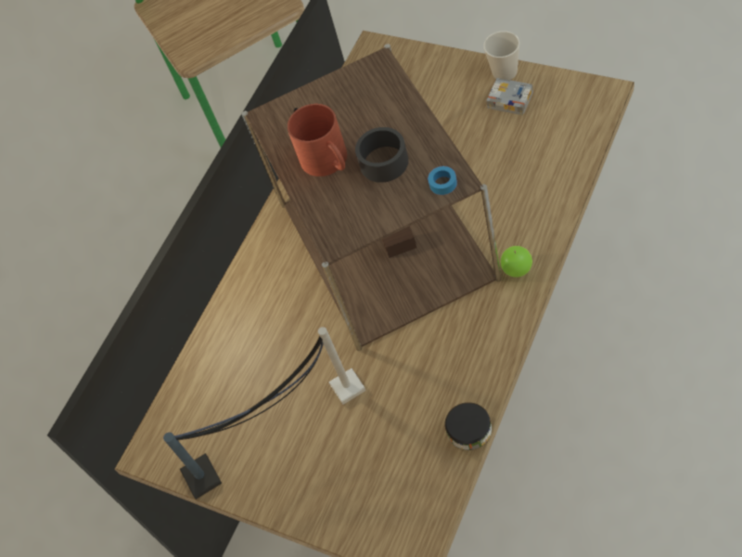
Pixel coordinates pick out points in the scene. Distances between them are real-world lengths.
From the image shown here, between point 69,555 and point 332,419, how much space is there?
1261 millimetres

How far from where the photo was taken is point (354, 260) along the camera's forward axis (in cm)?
227.7

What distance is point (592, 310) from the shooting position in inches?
121.45

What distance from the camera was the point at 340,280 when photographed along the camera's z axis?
88.82 inches

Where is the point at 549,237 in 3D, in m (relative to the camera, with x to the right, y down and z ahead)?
(0.368, -0.085, 2.228)

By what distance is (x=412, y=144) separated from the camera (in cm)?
202.0

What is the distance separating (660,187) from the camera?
3264 mm

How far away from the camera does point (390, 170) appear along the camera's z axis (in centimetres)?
196.0

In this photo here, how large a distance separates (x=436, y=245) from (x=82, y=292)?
160.4 cm

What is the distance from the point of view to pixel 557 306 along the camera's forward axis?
311.2 centimetres

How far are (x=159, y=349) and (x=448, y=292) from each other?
64.2cm

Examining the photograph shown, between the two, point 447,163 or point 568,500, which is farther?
point 568,500

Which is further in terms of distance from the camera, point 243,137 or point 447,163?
point 243,137

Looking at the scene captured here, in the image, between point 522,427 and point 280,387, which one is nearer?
point 280,387

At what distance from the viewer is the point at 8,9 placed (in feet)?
14.031

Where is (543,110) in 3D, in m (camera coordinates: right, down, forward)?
(0.383, -0.375, 2.409)

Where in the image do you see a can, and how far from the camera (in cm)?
(467, 426), 199.8 cm

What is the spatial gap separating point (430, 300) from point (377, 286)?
0.120 metres
